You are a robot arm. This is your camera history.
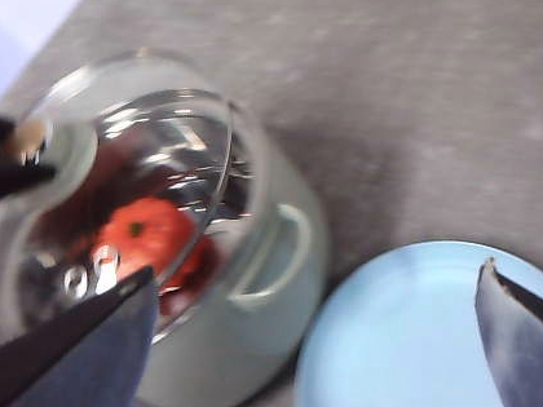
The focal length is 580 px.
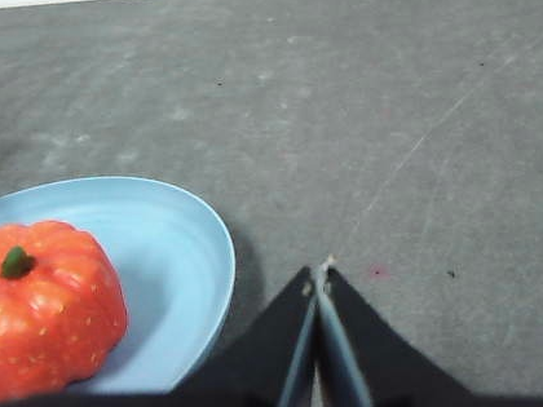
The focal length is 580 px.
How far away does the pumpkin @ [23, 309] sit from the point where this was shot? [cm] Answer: 23.8 cm
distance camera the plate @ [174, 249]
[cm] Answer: 32.9 cm
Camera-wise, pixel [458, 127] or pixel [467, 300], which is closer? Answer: pixel [467, 300]
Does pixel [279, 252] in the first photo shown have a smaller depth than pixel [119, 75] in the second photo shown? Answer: yep
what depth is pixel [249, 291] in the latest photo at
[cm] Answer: 30.3 cm
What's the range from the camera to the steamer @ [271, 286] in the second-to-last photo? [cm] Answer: 35.5 cm
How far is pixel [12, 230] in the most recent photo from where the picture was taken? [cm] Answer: 27.4 cm
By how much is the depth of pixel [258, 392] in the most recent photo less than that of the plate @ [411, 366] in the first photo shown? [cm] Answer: 33.3 cm
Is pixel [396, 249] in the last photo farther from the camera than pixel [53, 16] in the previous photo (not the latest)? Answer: nope
